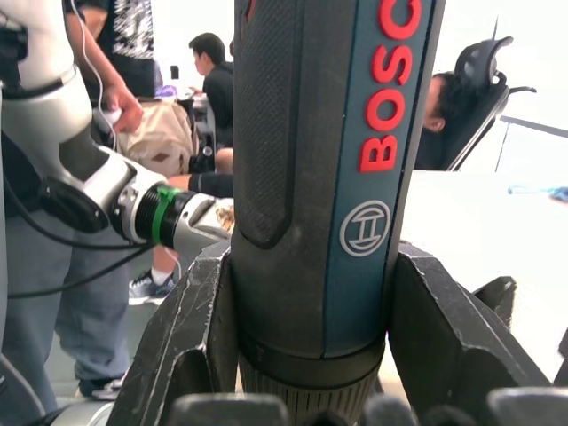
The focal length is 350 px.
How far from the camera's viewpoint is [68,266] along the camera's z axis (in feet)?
2.117

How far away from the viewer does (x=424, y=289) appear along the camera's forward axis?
6.6 cm

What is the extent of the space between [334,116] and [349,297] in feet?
0.116

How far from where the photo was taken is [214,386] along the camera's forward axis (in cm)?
6.0

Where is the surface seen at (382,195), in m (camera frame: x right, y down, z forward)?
(0.018, -0.003, 0.063)

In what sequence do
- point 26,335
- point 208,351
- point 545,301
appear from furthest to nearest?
1. point 26,335
2. point 545,301
3. point 208,351

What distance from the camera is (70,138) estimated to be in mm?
286

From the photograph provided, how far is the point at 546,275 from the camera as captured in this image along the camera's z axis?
386 mm

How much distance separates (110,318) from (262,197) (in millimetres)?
941

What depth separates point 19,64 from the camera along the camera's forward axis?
0.240 m

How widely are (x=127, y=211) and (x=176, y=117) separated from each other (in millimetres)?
957

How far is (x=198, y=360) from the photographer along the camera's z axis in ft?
0.188

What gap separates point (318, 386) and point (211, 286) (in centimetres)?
3.4

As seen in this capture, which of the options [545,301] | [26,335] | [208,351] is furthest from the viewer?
[26,335]

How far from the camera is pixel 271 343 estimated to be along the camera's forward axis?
76 millimetres

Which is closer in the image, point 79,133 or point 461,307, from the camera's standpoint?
point 461,307

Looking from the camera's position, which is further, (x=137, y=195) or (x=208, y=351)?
(x=137, y=195)

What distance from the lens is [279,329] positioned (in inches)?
2.90

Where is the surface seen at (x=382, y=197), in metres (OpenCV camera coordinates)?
(0.018, -0.002, 0.063)

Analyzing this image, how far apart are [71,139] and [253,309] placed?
28.2cm

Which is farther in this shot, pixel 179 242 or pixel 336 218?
pixel 179 242

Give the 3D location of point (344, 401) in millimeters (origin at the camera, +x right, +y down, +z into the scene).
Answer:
(14, 45, 82)
